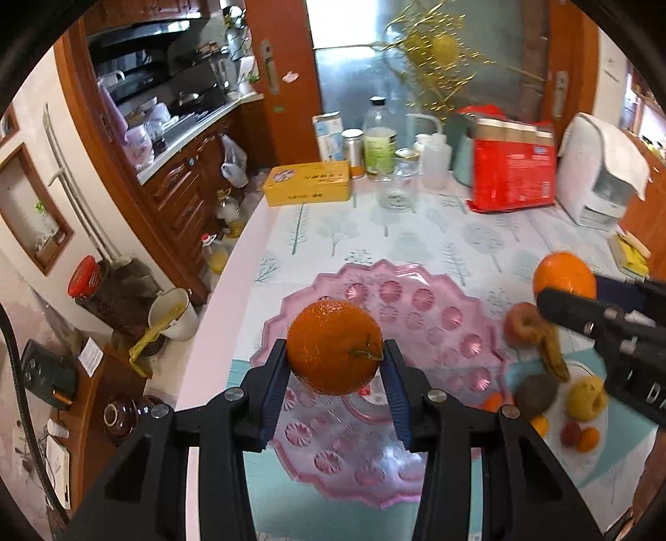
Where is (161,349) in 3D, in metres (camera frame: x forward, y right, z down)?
(1.123, -0.916, 0.362)

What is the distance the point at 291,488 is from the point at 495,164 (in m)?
0.62

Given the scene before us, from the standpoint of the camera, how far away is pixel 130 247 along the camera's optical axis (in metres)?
0.94

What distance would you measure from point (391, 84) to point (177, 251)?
3.710ft

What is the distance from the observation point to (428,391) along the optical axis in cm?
7.8

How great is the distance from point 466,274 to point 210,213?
1.50 meters

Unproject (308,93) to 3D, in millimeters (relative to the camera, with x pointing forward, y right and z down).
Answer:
(486, -55, -447)

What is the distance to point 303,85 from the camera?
0.47 metres

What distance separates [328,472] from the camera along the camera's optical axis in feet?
0.63

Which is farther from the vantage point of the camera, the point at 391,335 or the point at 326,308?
the point at 391,335

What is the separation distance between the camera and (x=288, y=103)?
1.678ft

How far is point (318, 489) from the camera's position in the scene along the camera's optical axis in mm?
170

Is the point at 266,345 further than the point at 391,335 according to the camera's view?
No

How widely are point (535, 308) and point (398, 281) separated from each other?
200mm

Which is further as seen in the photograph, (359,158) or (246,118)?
(246,118)

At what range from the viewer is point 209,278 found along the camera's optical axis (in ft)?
4.56

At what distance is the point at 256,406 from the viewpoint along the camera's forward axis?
7.4 centimetres

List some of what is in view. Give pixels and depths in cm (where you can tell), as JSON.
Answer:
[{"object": "pink glass fruit dish", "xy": [425, 308]}, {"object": "white appliance", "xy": [600, 183]}, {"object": "avocado", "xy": [536, 394], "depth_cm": 20.4}, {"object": "red package", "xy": [514, 175], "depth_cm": 39.8}, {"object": "yellow box", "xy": [308, 183], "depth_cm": 49.6}, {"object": "pear", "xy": [587, 398]}]
